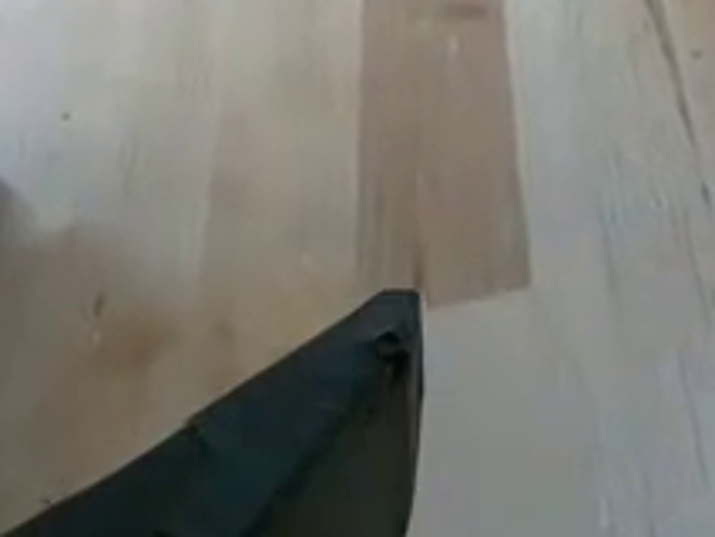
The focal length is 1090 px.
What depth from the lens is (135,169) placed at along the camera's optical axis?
0.325 metres

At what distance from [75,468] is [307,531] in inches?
8.40

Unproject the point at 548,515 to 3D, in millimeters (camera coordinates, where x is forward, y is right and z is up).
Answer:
(216, 38, -48)

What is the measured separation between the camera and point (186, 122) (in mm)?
328

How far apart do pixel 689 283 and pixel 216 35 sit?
182mm

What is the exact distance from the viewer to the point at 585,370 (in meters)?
0.229

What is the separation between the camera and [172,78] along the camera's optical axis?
343 mm

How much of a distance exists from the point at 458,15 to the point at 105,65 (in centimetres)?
12.1

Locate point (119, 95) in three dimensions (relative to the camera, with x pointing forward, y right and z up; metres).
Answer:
(0.348, -0.072, 0.054)

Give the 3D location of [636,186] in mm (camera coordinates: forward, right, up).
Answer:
(249, 65, 19)

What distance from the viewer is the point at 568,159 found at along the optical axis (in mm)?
262

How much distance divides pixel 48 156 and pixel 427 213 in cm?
13.4

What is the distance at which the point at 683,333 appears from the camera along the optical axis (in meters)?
0.224

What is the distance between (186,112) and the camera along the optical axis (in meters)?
0.331

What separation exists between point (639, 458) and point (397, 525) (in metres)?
0.129

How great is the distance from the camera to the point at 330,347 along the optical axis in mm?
92

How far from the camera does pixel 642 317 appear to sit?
23.0 centimetres
